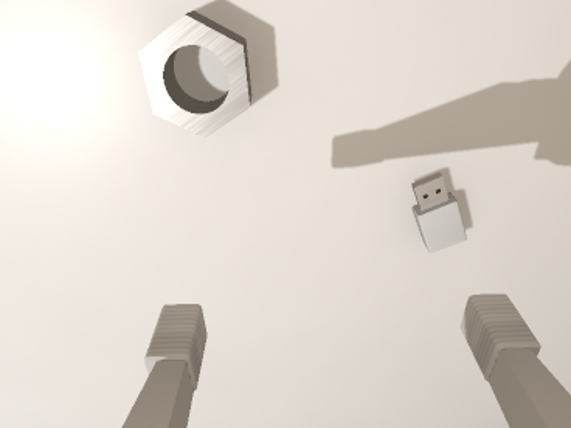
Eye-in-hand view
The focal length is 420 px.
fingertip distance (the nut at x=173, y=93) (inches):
3.7
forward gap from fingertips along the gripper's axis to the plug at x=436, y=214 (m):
0.074
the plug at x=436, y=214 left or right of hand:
right
